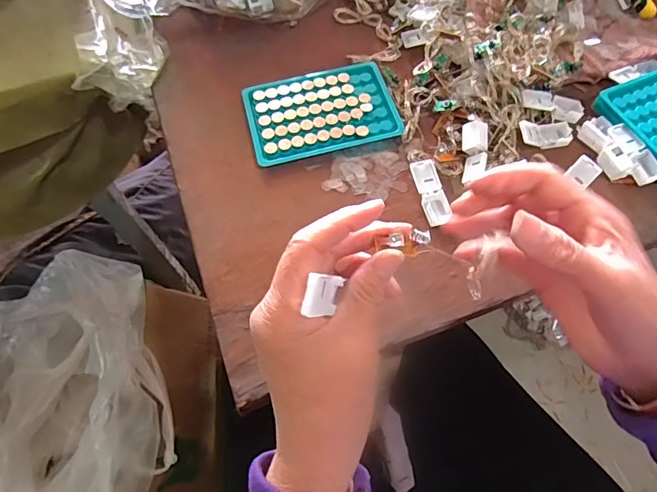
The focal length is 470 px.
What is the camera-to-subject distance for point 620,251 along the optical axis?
226 mm

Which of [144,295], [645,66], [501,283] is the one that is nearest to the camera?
[501,283]

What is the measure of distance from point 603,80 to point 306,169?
29.2 cm

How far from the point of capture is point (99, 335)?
465 millimetres

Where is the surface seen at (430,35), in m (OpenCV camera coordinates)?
(0.097, -0.199, 0.436)

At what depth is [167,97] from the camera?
456 millimetres

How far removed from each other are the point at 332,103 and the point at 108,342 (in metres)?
0.313

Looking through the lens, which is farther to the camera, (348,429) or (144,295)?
(144,295)

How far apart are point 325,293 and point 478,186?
0.332 ft

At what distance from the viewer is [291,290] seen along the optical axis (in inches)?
8.37

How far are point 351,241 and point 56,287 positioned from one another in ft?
1.550

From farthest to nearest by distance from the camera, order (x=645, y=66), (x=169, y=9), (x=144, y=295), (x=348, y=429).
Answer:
(x=144, y=295) → (x=169, y=9) → (x=645, y=66) → (x=348, y=429)

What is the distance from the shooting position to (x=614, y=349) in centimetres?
23.4

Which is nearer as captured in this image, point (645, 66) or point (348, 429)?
point (348, 429)

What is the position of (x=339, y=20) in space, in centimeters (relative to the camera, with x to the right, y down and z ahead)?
(1.2, -23.9, 49.2)

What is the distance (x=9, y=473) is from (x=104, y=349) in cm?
14.7

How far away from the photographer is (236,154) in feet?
1.363

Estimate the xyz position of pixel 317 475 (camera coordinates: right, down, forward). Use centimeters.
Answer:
(-0.5, 10.6, 21.7)

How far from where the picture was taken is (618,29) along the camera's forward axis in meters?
0.456

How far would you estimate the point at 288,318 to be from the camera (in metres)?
0.211

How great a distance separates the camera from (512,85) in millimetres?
397

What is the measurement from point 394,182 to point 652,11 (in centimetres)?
32.2

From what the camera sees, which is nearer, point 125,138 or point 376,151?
point 376,151
